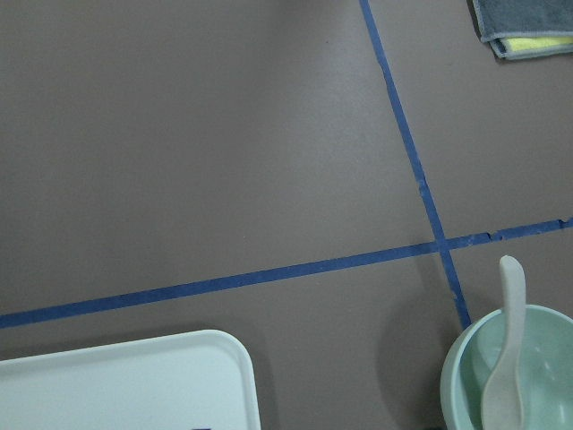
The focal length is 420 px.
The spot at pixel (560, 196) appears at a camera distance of 40.6cm.
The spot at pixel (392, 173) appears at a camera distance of 38.9cm.
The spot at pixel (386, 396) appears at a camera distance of 32.9cm.
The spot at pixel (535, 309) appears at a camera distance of 31.3cm.
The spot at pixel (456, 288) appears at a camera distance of 36.4cm.
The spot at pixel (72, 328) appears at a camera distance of 31.4cm.
